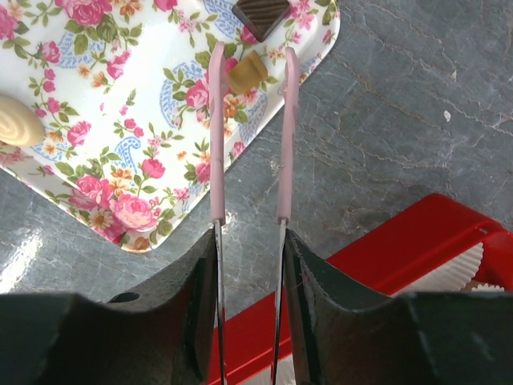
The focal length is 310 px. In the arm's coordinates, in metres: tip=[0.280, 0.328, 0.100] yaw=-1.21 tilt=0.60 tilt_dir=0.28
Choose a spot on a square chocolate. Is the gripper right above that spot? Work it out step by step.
Square chocolate: pixel (260, 15)
Going straight down, the gripper lands at: (245, 191)
Error right in the image ~ 0.009 m
Error up in the image ~ 0.110 m
Image right, in the arm's axes = (cos(yaw), sin(yaw)) = (cos(-1.21), sin(-1.21)) = (0.353, -0.936)
Image up, in the arm's axes = (-sin(yaw), cos(yaw)) = (0.936, 0.353)
Move = error right * image right + error up * image up = 0.009 * (0.353, -0.936) + 0.110 * (0.936, 0.353) = (0.106, 0.030) m
Target = tip + move = (0.280, 0.328) + (0.106, 0.030) = (0.386, 0.358) m
Length of the move = sqrt(0.106**2 + 0.030**2) = 0.110 m
Lined up (within 0.02 m)? 0.110 >= 0.02, so no
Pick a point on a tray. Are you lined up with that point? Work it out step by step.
Tray: pixel (111, 74)
Going straight down, the gripper lands at: (245, 191)
Error right in the image ~ -0.084 m
Error up in the image ~ 0.080 m
Image right, in the arm's axes = (cos(yaw), sin(yaw)) = (cos(-1.21), sin(-1.21)) = (0.353, -0.936)
Image up, in the arm's axes = (-sin(yaw), cos(yaw)) = (0.936, 0.353)
Move = error right * image right + error up * image up = -0.084 * (0.353, -0.936) + 0.080 * (0.936, 0.353) = (0.045, 0.107) m
Target = tip + move = (0.280, 0.328) + (0.045, 0.107) = (0.325, 0.435) m
Length of the move = sqrt(0.045**2 + 0.107**2) = 0.116 m
Lined up (within 0.02 m)? 0.116 >= 0.02, so no
